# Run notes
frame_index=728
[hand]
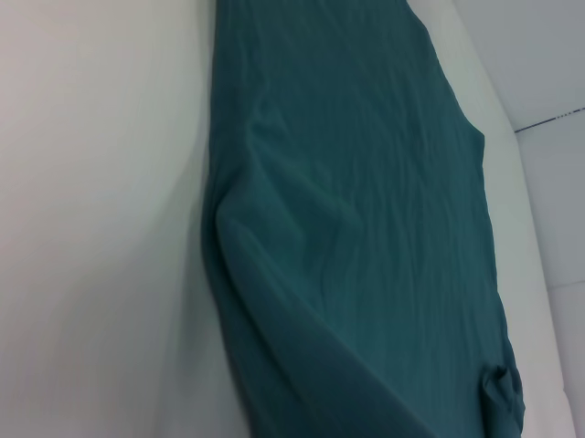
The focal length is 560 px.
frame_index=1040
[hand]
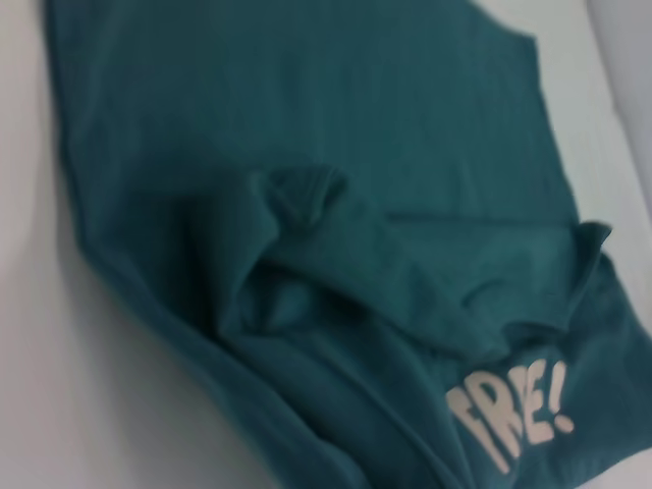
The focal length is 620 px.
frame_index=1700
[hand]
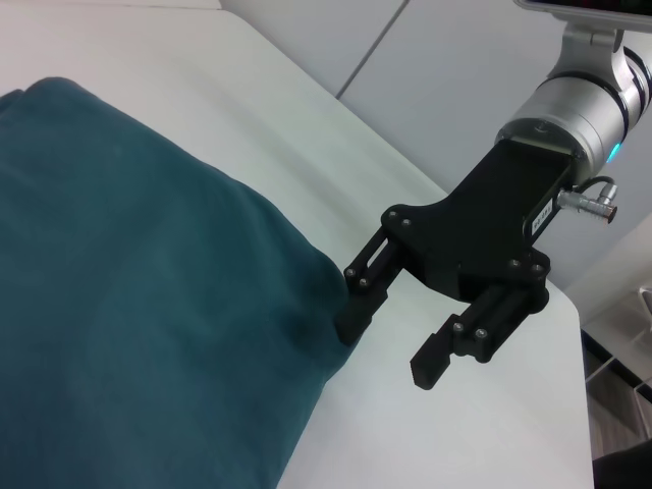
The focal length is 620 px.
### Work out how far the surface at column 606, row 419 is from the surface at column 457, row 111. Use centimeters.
194.5cm

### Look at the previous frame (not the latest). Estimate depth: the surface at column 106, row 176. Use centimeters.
22.6cm

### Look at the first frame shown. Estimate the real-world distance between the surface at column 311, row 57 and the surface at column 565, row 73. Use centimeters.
88.5cm

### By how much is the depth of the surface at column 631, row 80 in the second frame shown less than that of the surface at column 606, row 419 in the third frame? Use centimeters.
141.7cm

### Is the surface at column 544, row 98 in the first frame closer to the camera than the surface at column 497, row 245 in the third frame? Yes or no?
no

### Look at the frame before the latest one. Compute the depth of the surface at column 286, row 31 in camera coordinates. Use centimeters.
33.2cm

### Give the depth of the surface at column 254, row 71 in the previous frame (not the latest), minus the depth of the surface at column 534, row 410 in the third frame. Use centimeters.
-20.1cm

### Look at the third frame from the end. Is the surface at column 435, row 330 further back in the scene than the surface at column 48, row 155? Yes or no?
yes

